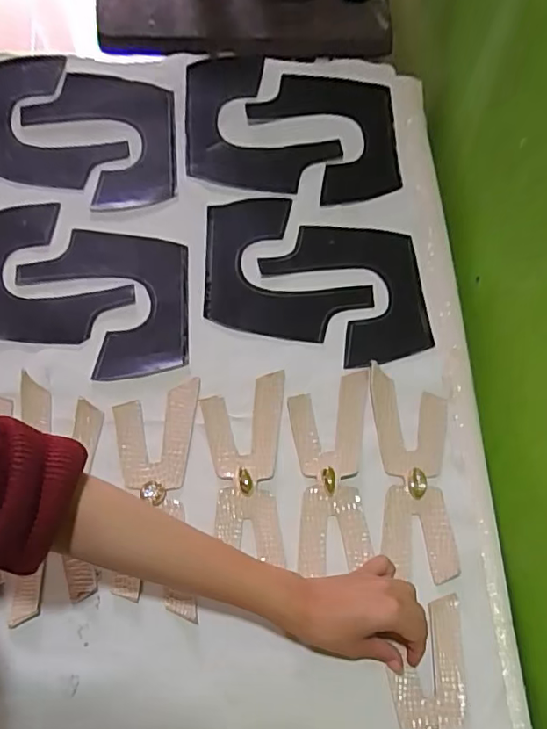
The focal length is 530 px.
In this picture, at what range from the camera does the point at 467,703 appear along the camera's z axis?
0.402 meters

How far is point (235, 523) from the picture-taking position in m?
0.484

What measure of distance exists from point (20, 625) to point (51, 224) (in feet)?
1.467

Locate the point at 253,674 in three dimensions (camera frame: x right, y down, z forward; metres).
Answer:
(-0.016, 0.267, 0.402)

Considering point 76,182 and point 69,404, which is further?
point 76,182

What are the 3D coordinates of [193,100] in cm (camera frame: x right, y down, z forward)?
(-9.9, -28.8, 76.1)

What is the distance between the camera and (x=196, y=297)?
623 millimetres

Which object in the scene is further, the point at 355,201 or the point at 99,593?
the point at 355,201

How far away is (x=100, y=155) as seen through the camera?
28.72 inches

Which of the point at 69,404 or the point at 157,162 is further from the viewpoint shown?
the point at 157,162

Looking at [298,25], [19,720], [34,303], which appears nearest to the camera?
[19,720]

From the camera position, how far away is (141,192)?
70.2cm

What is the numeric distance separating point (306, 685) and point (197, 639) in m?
0.103

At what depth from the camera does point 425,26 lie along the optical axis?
2.920 feet

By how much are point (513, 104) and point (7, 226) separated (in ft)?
1.768

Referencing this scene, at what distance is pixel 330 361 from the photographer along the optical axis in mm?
597

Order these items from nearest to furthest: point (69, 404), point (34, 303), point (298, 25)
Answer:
point (69, 404) → point (34, 303) → point (298, 25)

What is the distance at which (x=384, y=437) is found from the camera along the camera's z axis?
21.39 inches

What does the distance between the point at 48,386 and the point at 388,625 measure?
398 mm

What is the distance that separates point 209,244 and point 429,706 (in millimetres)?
533

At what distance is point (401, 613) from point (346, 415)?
21.9 centimetres

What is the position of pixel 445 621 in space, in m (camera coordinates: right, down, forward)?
(0.158, 0.234, 0.443)

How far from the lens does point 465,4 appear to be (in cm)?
78.0
